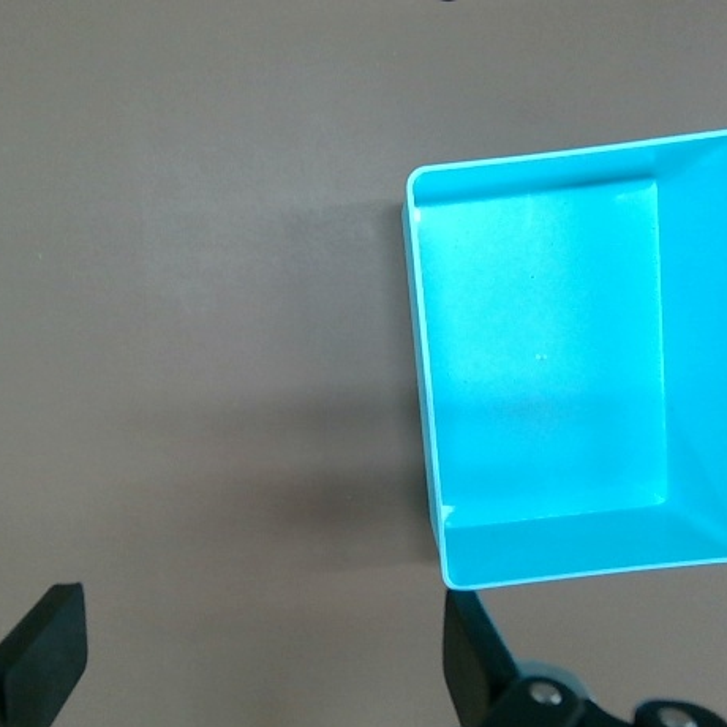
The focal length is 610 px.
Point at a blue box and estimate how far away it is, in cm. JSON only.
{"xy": [579, 277], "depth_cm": 53.5}
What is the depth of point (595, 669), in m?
0.58
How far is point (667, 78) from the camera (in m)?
0.51
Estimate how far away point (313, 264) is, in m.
0.54
